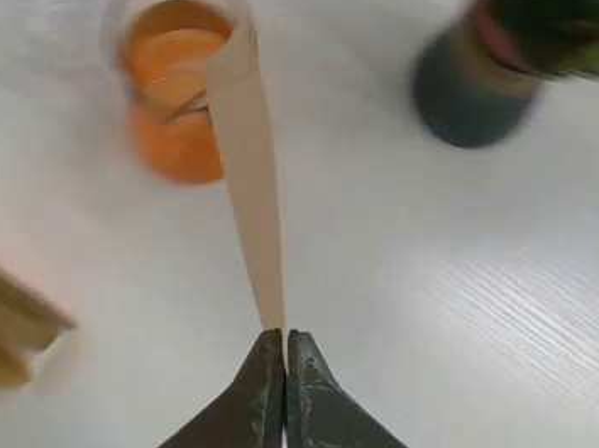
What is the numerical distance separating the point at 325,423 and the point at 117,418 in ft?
1.188

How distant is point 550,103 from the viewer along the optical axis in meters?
0.496

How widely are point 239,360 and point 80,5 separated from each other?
0.277 metres

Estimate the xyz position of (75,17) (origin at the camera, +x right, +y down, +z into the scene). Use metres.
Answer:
(-0.160, -0.147, 0.478)

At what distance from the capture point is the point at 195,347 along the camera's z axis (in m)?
0.432

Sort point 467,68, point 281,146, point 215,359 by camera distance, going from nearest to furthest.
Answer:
point 467,68, point 215,359, point 281,146

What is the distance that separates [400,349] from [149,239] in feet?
0.606

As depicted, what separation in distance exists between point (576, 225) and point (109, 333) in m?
0.335

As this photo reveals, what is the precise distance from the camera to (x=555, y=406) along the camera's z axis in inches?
17.49

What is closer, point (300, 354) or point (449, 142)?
point (300, 354)

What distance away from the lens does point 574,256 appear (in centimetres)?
47.0

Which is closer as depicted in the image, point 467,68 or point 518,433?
point 467,68

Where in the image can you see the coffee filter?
(251, 159)

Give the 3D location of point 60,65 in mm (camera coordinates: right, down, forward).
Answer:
(-168, -111, 469)

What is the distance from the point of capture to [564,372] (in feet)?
1.477

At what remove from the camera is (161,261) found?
0.443 m

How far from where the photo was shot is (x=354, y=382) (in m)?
0.436

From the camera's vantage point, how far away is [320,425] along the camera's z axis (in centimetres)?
9.0
